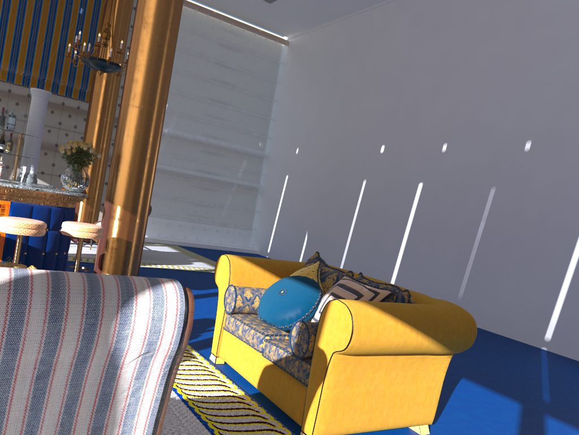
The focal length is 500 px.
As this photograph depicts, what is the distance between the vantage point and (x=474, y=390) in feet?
14.1

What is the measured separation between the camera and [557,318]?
662 centimetres

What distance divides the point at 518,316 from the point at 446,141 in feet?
10.3

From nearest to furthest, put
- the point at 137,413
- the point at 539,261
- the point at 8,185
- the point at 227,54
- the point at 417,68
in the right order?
the point at 137,413, the point at 8,185, the point at 539,261, the point at 417,68, the point at 227,54

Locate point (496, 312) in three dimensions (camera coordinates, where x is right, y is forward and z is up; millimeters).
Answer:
(2874, 7359, -1311)

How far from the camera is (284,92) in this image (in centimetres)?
1330

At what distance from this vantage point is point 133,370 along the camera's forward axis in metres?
1.39

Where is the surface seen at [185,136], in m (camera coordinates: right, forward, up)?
(-2.79, 12.21, 2.09)

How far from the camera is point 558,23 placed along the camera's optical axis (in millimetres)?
7142

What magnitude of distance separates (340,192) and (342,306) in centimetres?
826

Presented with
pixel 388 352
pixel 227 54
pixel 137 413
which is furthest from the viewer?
pixel 227 54

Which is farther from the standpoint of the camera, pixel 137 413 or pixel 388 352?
pixel 388 352

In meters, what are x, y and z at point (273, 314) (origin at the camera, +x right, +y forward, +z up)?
(-0.18, 3.29, -0.60)

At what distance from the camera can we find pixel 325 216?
11.1 metres

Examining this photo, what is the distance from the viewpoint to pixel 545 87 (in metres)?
7.17

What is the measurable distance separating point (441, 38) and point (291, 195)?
511cm

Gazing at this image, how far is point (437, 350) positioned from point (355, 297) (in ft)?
1.92

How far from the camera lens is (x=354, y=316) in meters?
2.56

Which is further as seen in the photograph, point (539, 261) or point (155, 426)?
point (539, 261)

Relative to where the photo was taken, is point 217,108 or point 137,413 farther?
point 217,108

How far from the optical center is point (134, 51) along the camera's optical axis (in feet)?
18.3

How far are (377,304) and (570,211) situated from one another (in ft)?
16.6

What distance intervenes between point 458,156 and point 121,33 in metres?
6.68
